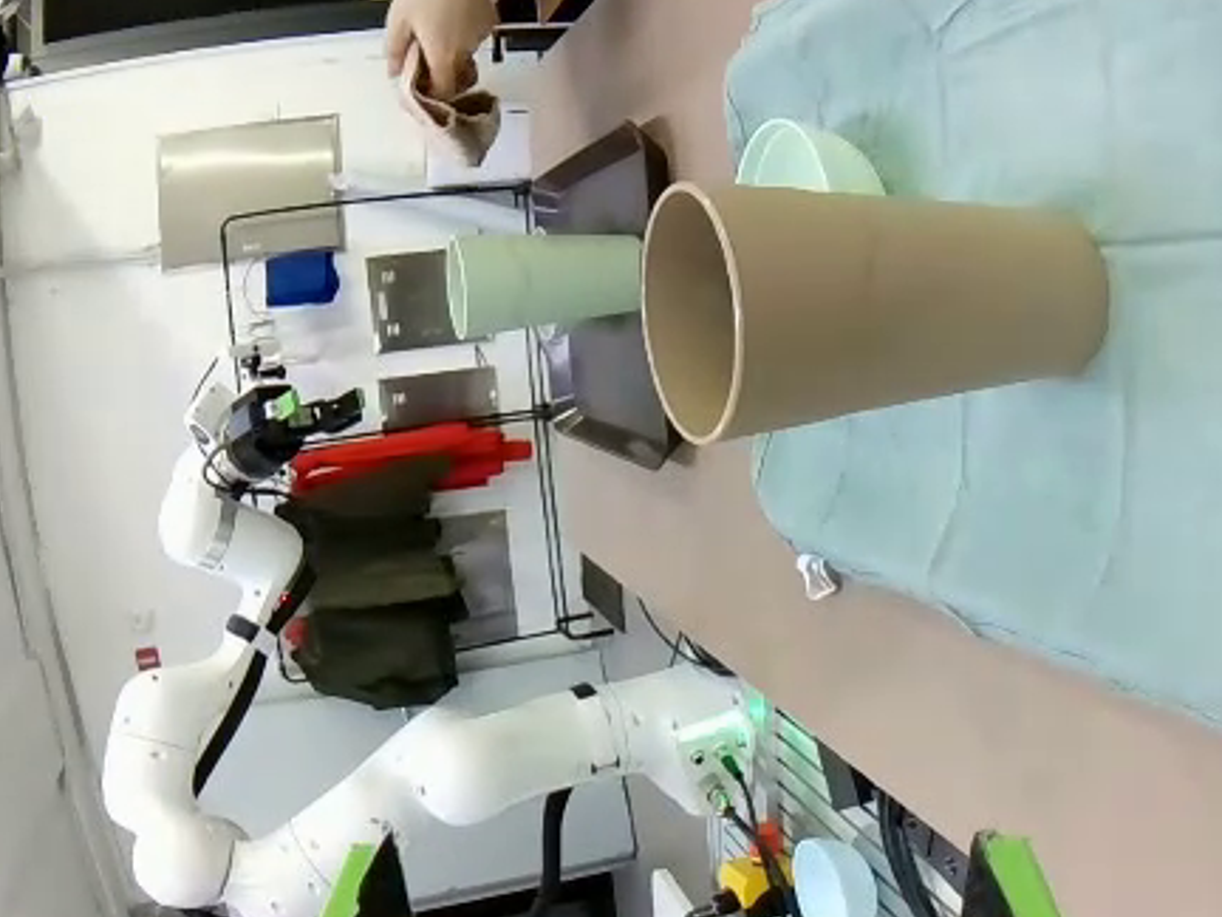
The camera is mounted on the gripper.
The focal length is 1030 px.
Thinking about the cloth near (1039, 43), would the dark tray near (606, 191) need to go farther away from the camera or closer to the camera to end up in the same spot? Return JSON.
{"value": "closer"}
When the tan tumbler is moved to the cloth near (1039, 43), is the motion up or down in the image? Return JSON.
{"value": "up"}
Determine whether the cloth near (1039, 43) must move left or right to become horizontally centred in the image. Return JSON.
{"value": "left"}
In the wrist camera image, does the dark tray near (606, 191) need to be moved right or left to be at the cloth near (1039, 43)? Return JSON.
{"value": "right"}
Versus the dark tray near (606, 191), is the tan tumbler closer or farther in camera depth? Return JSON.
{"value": "closer"}
